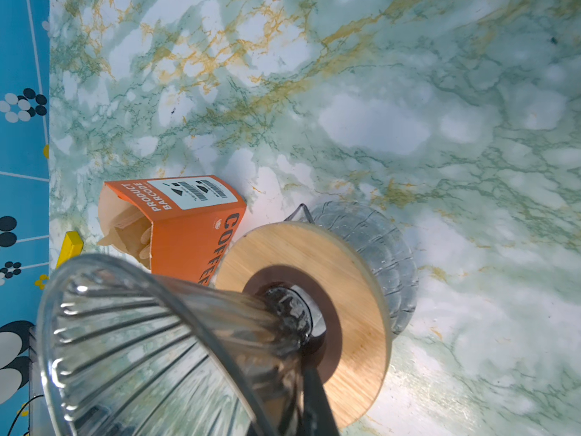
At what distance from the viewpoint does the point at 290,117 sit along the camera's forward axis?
255 mm

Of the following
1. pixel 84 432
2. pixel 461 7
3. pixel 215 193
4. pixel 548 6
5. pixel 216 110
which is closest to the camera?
pixel 84 432

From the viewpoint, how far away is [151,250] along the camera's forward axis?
19.0 centimetres

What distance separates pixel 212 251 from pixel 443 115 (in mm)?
218

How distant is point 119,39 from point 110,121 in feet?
0.33

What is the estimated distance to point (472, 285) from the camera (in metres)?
0.20

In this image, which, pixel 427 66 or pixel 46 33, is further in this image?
pixel 46 33

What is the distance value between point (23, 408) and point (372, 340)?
34.98 inches

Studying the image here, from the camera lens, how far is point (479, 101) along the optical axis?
0.19m

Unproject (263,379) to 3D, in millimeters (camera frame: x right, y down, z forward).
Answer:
(-8, 48, 89)

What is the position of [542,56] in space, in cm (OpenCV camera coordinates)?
(14.8, -8.9, 16.9)

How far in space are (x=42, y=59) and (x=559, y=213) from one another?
768 millimetres

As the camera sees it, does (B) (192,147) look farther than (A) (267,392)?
Yes

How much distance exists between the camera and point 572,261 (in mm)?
169

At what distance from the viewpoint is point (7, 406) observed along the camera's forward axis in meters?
0.60

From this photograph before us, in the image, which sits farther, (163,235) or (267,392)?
(163,235)

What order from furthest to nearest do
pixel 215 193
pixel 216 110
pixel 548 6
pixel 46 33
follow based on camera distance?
pixel 46 33, pixel 216 110, pixel 215 193, pixel 548 6

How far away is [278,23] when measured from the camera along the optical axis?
25.4 cm

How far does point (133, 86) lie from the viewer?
365mm

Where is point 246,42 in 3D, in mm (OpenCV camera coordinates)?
(-42, -157, 273)

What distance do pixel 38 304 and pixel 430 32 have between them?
0.82 metres

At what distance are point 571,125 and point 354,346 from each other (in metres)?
0.17

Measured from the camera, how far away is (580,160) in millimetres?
165
